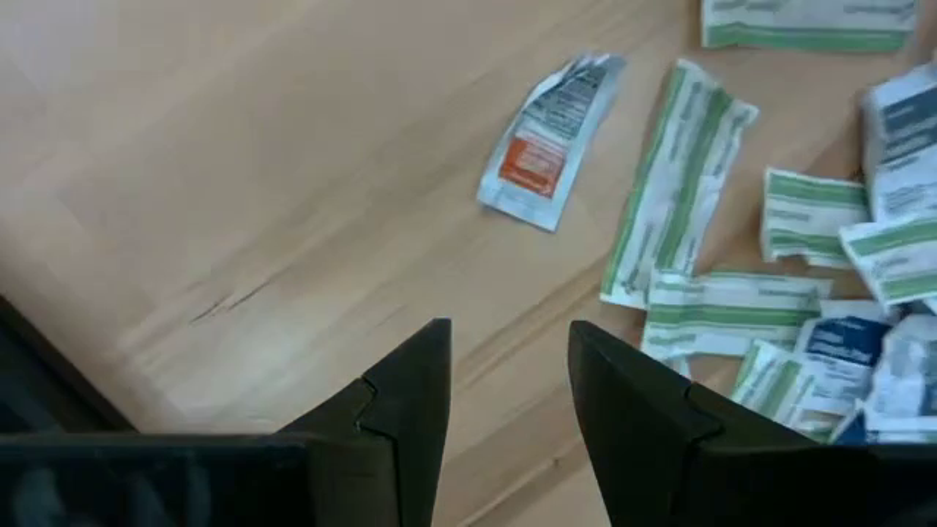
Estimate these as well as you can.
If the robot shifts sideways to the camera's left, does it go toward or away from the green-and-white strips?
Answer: away from
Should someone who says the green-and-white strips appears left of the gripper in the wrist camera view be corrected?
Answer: yes
